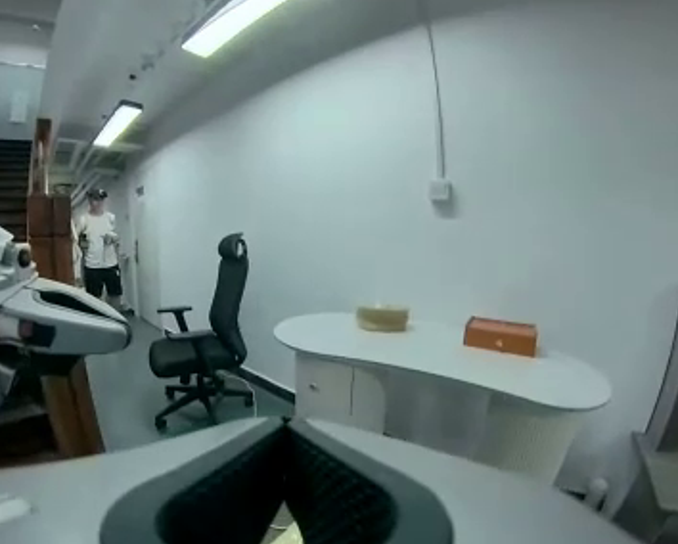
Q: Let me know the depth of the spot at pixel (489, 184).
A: Around 1.15m.
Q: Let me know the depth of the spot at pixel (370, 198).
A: Around 1.46m.
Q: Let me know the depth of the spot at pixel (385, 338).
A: Around 1.10m.
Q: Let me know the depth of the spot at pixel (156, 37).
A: Around 1.46m.
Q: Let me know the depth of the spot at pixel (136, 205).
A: Around 3.31m.
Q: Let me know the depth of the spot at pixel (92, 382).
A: Around 1.71m.
